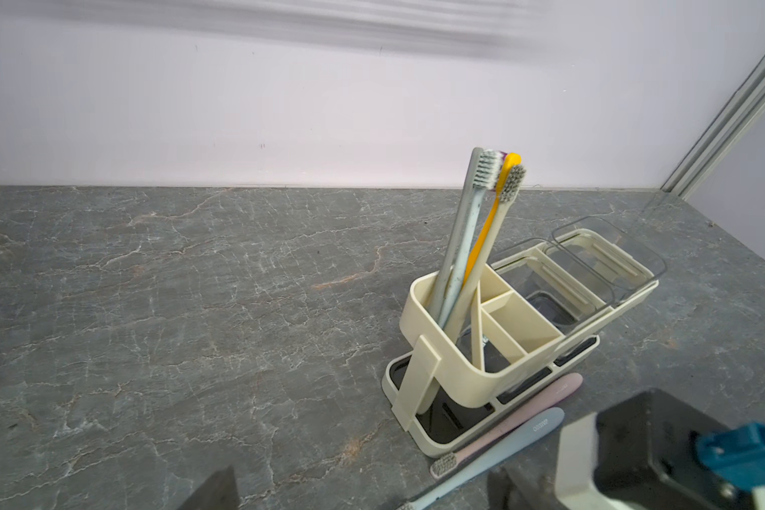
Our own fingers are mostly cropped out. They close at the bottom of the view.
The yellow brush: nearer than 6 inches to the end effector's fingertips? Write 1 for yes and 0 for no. 0
